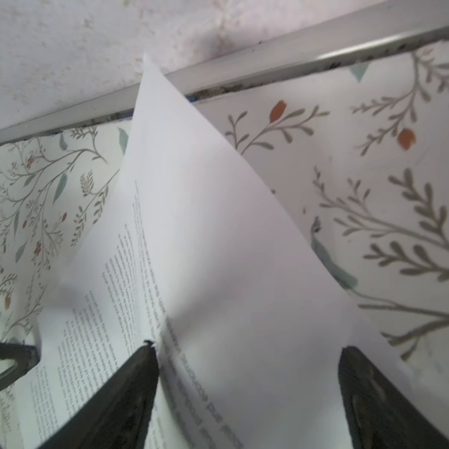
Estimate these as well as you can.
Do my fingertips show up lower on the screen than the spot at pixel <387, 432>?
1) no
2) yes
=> 1
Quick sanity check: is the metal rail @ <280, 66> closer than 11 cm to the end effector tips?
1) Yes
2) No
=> 2
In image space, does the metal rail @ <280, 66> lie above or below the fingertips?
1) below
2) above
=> 2
